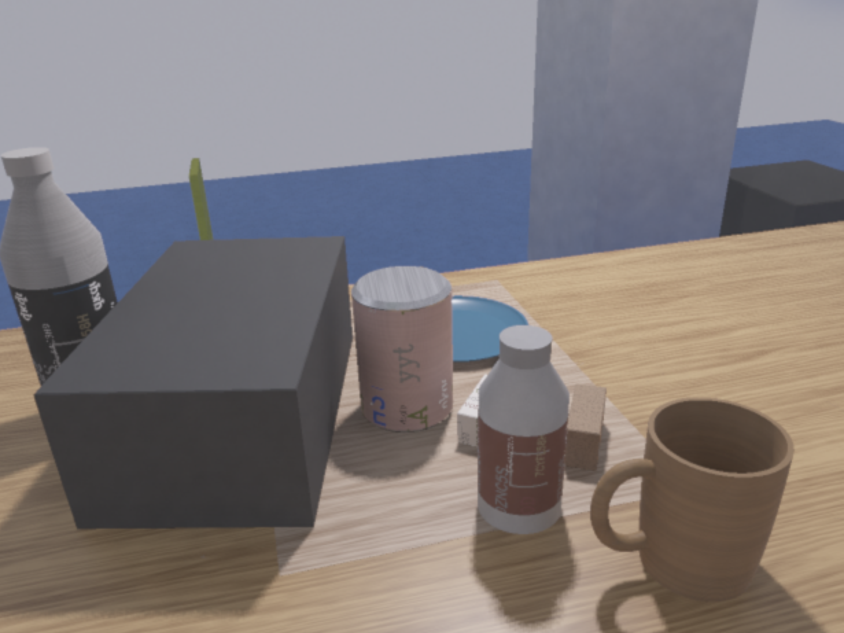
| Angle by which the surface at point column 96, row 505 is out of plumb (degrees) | 0 |
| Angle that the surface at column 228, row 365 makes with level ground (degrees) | 0 |
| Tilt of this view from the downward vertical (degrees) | 64 |
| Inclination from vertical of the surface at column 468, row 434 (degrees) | 0 |
